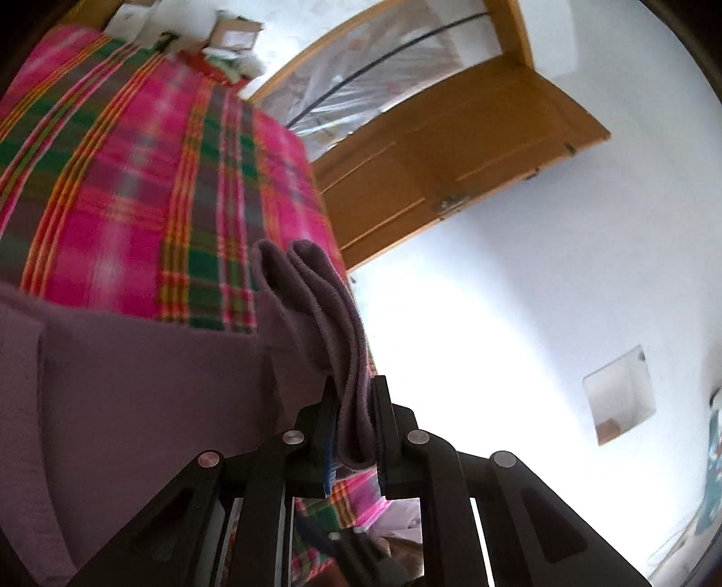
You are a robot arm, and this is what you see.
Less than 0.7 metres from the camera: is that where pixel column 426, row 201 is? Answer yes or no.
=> no
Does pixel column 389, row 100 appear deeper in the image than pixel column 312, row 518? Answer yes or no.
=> yes
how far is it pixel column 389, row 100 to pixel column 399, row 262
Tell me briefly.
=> 1.22 metres
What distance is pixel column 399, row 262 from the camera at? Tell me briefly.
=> 1.66 metres, roughly.
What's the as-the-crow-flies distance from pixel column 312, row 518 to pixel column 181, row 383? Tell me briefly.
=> About 0.18 metres, straight-line.
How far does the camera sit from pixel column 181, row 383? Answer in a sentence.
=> Its depth is about 0.16 metres.
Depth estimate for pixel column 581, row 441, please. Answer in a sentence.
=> It's about 1.02 metres away.
